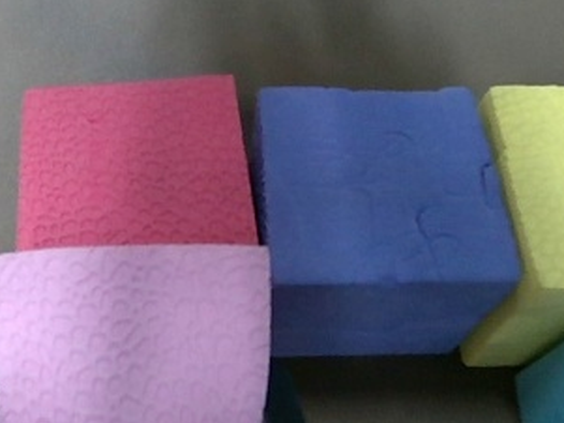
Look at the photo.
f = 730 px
measured depth of point 118,103: 19.5 cm
depth at the pink block at 126,408: 13.8 cm
measured depth of the red block at 132,163: 18.7 cm
point 141,390 range from camera: 13.9 cm
point 74,335 depth (from camera): 14.2 cm
